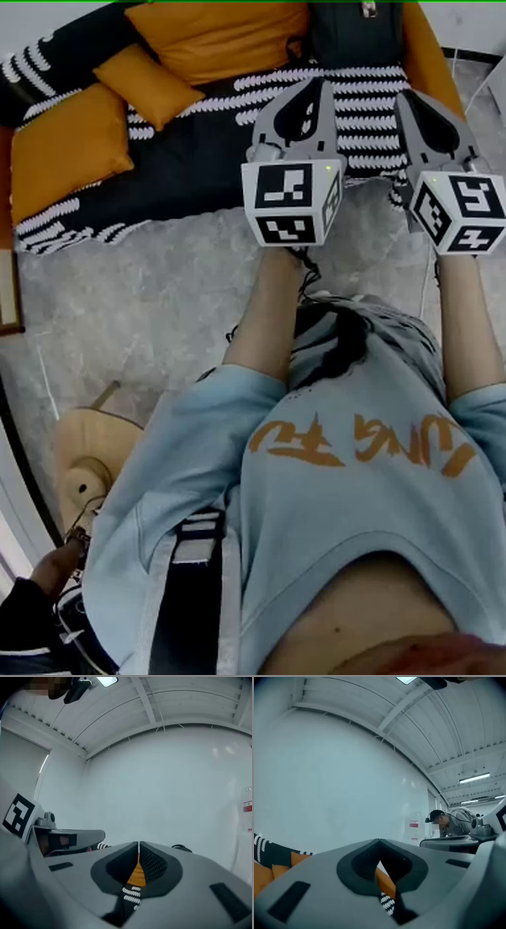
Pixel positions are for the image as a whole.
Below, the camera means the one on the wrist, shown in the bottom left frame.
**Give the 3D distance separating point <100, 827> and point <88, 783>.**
around 104 centimeters

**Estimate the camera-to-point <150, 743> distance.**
around 106 centimeters

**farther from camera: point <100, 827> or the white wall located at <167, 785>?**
point <100, 827>

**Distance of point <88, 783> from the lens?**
around 166 centimeters

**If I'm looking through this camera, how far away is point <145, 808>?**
around 91 centimeters

